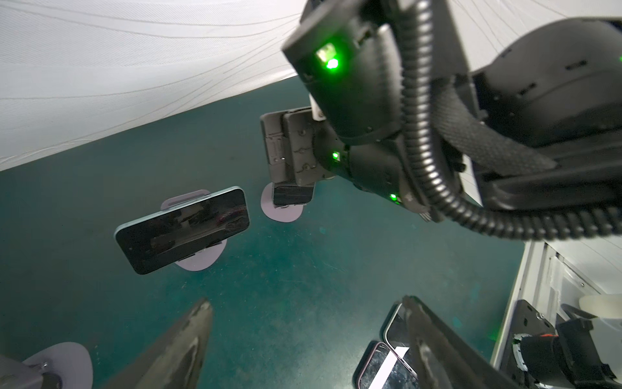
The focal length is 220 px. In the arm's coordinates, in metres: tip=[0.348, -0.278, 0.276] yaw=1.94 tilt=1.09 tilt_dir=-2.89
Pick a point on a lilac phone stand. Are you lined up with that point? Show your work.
Lilac phone stand: pixel (204, 258)
Where the gripper would land, going straight down: (260, 339)
Error right in the image ≈ -0.099 m
Error up in the image ≈ 0.099 m
Image right, in the arm's axes = (cos(yaw), sin(yaw)) = (cos(1.94), sin(1.94)) = (-0.361, 0.933)
Image up, in the arm's axes = (-sin(yaw), cos(yaw)) = (-0.933, -0.361)
Move = error right * image right + error up * image up = -0.099 * (-0.361, 0.933) + 0.099 * (-0.933, -0.361) = (-0.057, -0.128) m
New position = tip + move = (0.348, -0.278) + (-0.057, -0.128) = (0.291, -0.406) m
Length of the move = sqrt((-0.057)^2 + (-0.128)^2) = 0.140 m
Lined up (within 0.02 m)? 0.140 >= 0.02, so no
